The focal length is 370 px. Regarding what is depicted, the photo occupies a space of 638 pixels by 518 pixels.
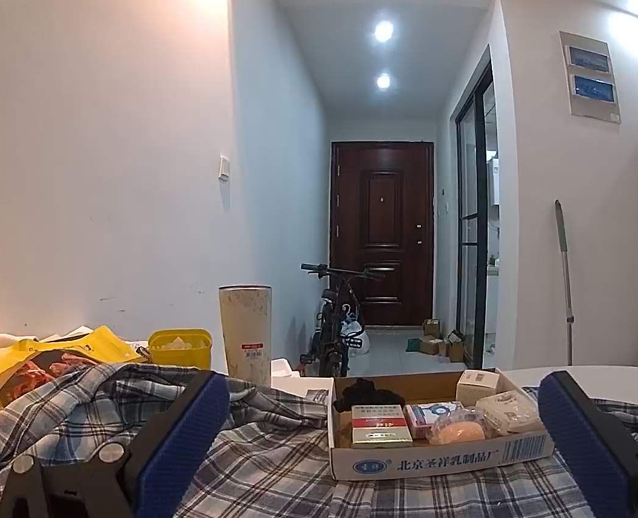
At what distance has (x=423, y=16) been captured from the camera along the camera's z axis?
1.940 meters

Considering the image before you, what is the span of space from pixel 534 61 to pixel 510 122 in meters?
0.371

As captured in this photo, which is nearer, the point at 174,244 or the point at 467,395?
the point at 467,395

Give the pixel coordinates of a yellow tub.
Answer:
[180,347]

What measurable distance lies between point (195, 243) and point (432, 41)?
2.156 m

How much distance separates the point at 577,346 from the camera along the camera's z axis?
4.665ft

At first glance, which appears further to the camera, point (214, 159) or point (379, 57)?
point (379, 57)

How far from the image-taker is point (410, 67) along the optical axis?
272.8 cm

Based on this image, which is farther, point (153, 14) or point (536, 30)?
point (536, 30)

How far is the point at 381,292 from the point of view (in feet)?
14.079

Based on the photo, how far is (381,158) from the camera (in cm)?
425.6

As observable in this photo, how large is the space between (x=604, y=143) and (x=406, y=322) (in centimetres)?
317.6

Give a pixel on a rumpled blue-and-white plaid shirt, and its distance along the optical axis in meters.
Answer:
(288, 511), 0.269 meters

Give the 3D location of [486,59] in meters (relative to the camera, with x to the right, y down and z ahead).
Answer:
(1.003, -1.282, 1.945)

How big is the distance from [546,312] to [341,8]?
2118mm

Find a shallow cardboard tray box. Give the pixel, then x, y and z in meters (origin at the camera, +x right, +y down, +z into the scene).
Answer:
(439, 454), at (0.108, 0.185, 0.304)

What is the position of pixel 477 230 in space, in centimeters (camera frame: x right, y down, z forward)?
(114.2, -21.4, 252.6)

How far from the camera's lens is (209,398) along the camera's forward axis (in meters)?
0.099

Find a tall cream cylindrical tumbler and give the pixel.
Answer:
[245, 335]

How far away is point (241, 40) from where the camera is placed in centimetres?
146.2

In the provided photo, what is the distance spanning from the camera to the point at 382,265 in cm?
428.7
